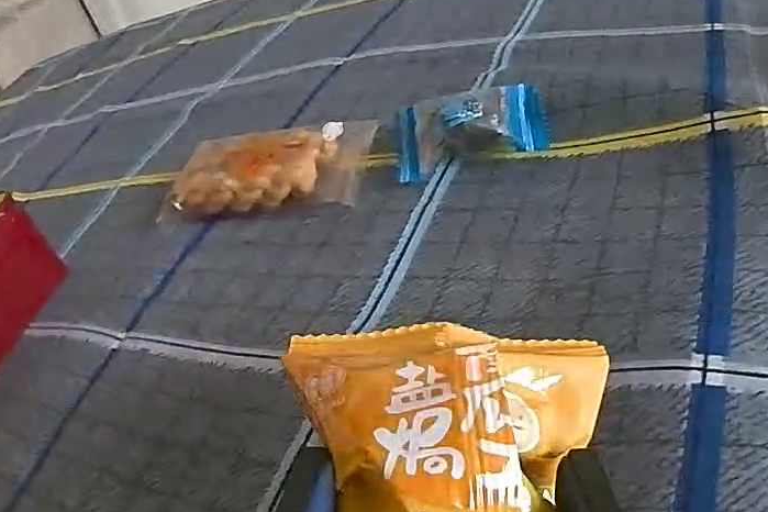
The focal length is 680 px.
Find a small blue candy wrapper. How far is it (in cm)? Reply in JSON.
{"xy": [491, 120], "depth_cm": 25.3}
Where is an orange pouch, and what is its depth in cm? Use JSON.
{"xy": [448, 427], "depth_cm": 10.7}
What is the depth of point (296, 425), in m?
0.19
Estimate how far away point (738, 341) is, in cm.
16.3
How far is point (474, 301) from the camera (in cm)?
20.4
